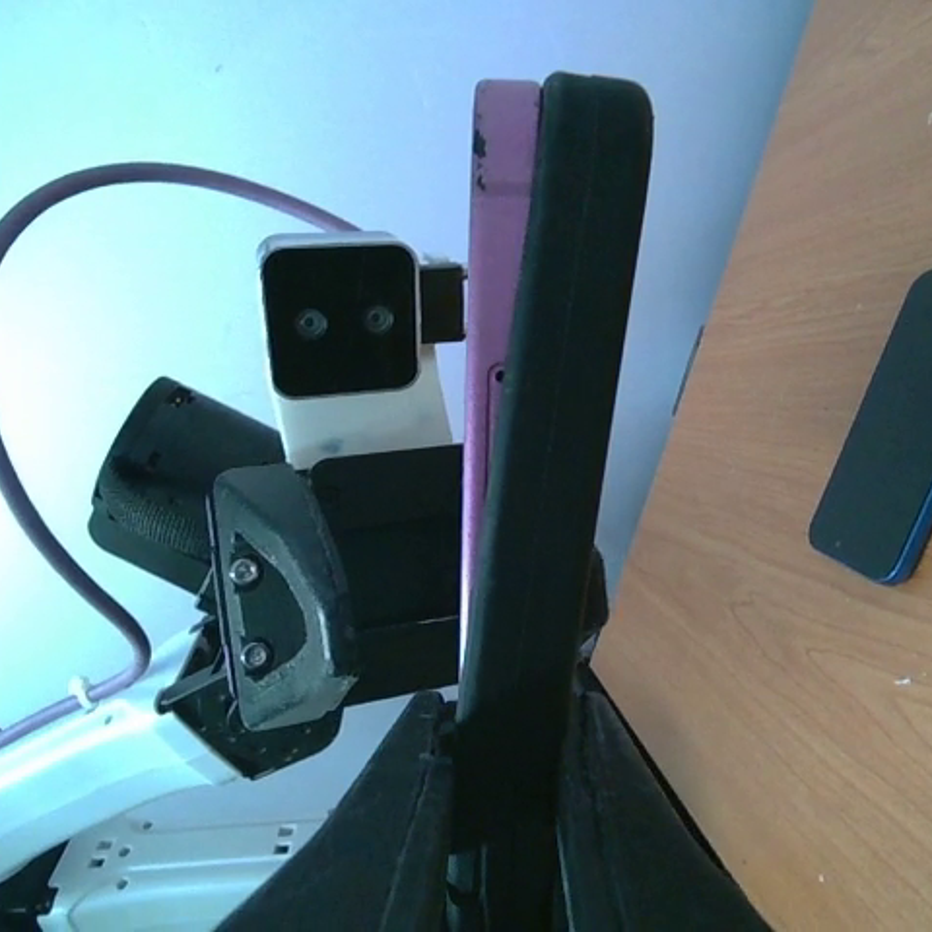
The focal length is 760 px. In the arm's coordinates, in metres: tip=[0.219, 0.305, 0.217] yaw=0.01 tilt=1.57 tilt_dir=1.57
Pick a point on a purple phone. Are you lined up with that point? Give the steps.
Purple phone: at (505, 107)
Spot straight below the gripper: right of the image
Offset right in the image ~ 0.064 m, ignoring height (the point only appears left of the landing spot because of the viewpoint)
Offset up in the image ~ 0.018 m
Image right, in the arm's axes = (cos(yaw), sin(yaw)) = (cos(0.01), sin(0.01)) = (1.000, 0.010)
Image up, in the arm's axes = (-sin(yaw), cos(yaw)) = (-0.010, 1.000)
Move = offset right * image right + offset up * image up = 0.064 * (1.000, 0.010) + 0.018 * (-0.010, 1.000) = (0.064, 0.019) m
New position = tip + move = (0.219, 0.305) + (0.064, 0.019) = (0.283, 0.324) m
Distance to move = sqrt(0.064**2 + 0.019**2) = 0.067 m
Lined up (within 0.02 m)? 0.067 >= 0.02, so no
